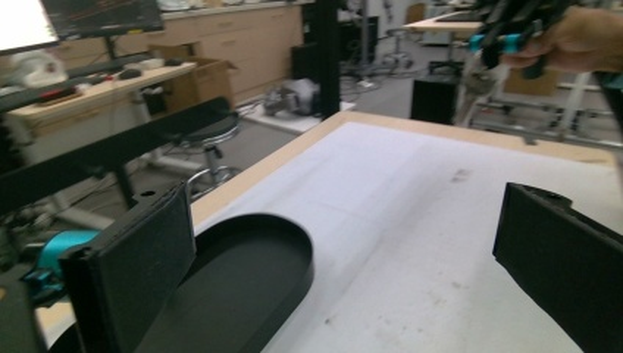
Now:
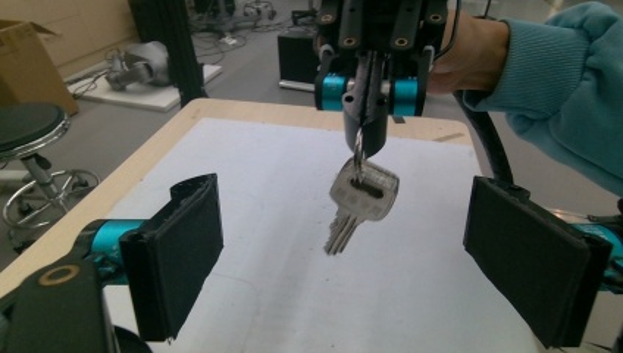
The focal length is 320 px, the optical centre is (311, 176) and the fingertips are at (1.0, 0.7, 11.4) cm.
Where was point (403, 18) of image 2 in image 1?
[527, 7]
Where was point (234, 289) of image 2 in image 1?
[364, 225]
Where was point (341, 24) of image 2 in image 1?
[492, 13]
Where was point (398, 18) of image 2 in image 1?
[524, 7]
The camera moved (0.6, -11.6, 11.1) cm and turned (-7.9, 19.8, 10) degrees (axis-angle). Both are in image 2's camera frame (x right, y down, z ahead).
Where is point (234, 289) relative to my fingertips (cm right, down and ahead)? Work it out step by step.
In image 1: (364, 225)
Lens distortion: small
Without the rotation = (364, 225) rotated by (7.9, -19.8, -10) degrees = (257, 180)
Disparity in y = 180 - 289 = -109 px
Pixels from centre = 180 - 176 = 4 px
Depth = (focal length * move down - pixels from centre * move ahead) / disparity = (320 * (-11.6) - 4 * 11.1) / (-109) = (-3712 - 44.4) / (-109) = -3756.4 / (-109) = 34.5 cm
Right of the camera = (x - centre x) * depth / focal length = (234 - 311) * 34.5 / 320 = -8.3 cm
Down from the camera = (y - centre y) * depth / focal length = (289 - 176) * 34.5 / 320 = 12.2 cm
Offset = (right, down, depth) - fingertips = (-8.3, 12.2, 34.5) - (1.0, 0.7, 11.4) = (-9.3, 11.5, 23.1) cm
Between the fingers? no
